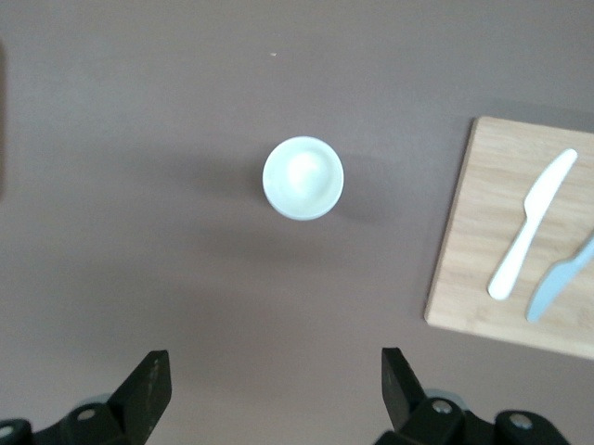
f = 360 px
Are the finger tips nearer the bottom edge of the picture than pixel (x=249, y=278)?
Yes.
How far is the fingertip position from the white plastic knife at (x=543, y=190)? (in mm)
Looks like 344 millimetres.
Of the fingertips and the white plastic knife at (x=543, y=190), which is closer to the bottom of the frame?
The fingertips are closer to the bottom edge than the white plastic knife at (x=543, y=190).
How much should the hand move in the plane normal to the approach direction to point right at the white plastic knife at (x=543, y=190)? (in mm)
Go 264 millimetres right and 70 millimetres up.
